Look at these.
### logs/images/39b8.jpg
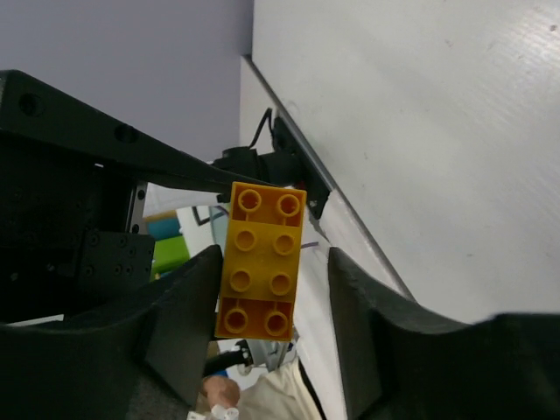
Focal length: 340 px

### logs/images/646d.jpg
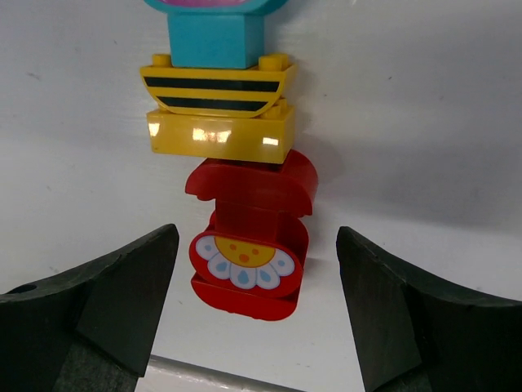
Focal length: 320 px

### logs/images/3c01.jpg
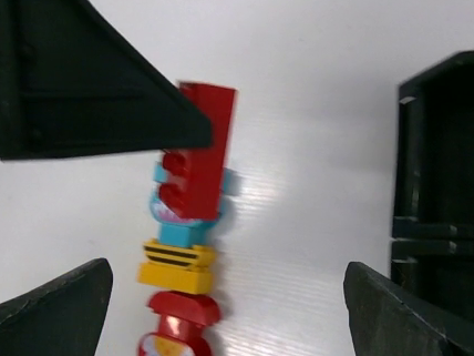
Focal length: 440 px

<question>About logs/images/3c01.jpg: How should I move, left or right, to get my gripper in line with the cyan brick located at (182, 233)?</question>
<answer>left</answer>
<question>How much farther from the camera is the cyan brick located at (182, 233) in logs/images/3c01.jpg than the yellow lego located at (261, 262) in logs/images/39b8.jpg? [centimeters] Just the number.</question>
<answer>25.7</answer>
